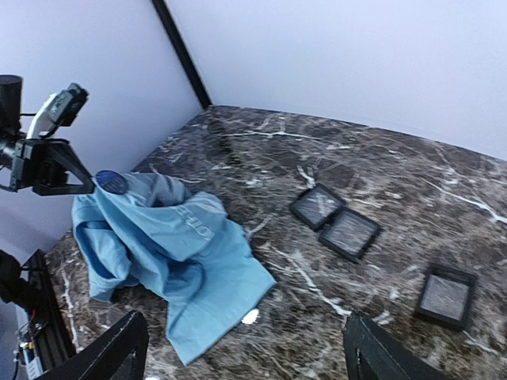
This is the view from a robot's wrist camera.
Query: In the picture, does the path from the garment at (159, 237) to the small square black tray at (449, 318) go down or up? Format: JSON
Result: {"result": "down"}
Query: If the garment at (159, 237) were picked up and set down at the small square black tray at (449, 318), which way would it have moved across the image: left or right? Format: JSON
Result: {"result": "right"}
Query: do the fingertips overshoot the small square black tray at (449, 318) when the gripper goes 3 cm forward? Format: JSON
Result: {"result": false}
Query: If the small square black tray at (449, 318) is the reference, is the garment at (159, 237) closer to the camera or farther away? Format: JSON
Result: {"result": "farther"}
